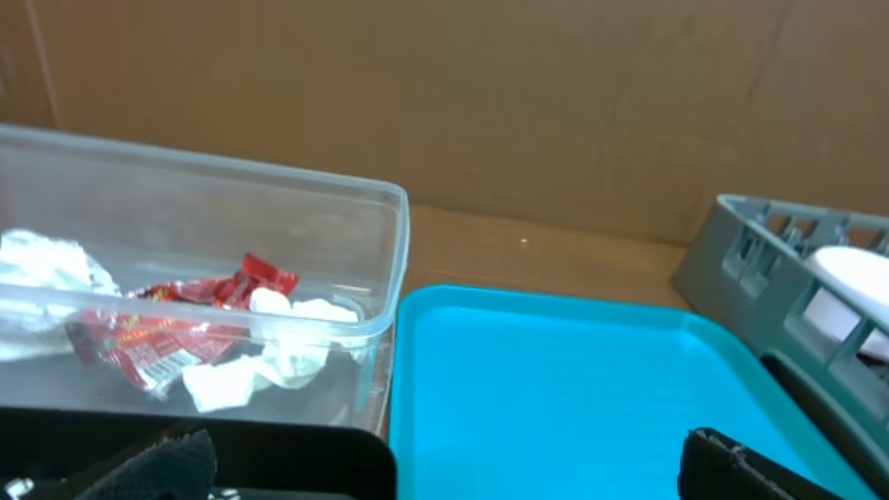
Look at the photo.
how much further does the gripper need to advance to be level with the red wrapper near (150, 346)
About 17.3 cm, forward only.
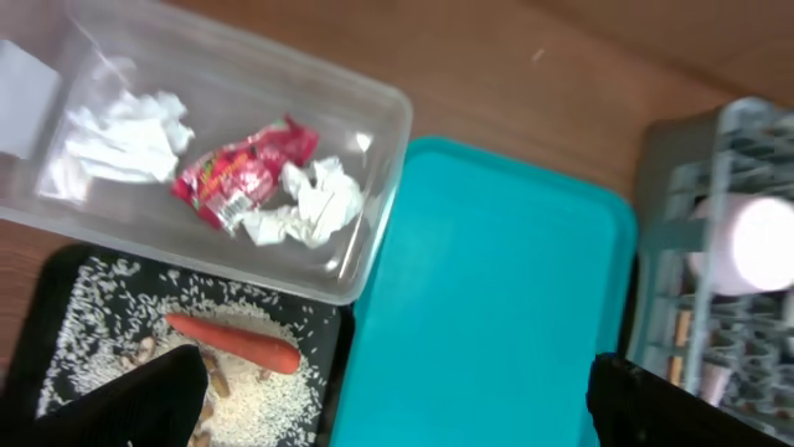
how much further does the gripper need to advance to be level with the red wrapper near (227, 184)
About 29.0 cm, forward only.
